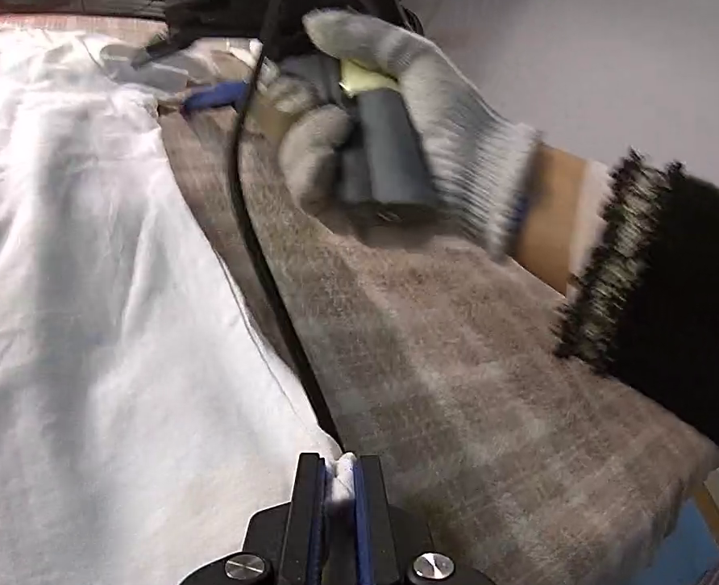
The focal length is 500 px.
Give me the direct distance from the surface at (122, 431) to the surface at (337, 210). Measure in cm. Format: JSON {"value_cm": 13}
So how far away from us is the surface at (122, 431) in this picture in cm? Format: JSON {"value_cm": 15}
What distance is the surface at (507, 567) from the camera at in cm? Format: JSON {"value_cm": 17}
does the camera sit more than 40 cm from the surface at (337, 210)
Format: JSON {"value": false}
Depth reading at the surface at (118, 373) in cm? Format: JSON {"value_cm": 16}
